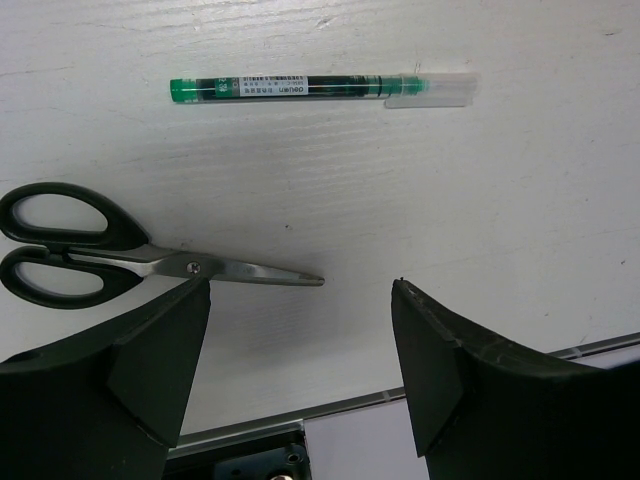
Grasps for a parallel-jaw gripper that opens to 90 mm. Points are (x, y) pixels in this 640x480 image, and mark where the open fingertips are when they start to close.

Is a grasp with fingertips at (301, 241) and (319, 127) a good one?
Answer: No

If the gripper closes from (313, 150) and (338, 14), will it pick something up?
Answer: Yes

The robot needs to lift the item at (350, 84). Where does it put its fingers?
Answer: [[303, 50], [304, 124]]

